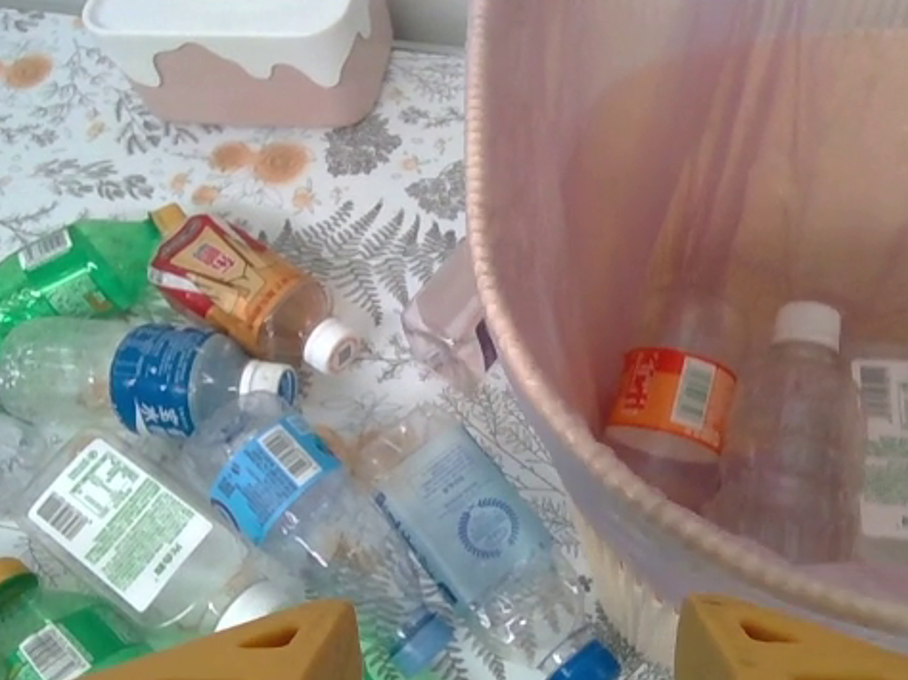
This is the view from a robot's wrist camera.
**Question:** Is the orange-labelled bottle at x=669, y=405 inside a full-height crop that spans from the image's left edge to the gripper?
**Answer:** No

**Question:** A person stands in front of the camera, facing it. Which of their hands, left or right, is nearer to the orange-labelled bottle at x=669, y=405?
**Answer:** Left

